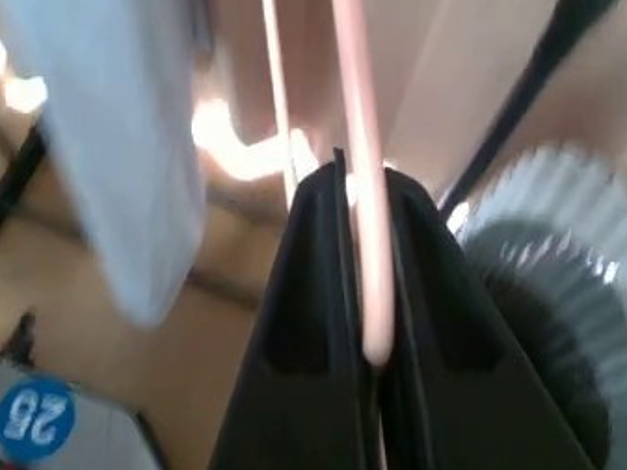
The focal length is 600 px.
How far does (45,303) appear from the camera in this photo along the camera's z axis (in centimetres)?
107.5

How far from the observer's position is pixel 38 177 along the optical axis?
1140 millimetres

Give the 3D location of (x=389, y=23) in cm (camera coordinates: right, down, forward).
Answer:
(10.4, -28.7, 81.1)

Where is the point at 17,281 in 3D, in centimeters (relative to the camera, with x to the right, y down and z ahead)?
(-52.7, 8.3, 108.4)

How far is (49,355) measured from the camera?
1.05 metres

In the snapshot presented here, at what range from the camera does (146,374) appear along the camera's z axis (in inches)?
41.29

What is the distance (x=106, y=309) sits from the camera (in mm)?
1080

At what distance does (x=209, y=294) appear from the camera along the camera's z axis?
1.09 meters

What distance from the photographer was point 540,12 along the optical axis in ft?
2.38

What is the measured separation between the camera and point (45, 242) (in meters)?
1.11

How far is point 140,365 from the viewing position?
105.2cm
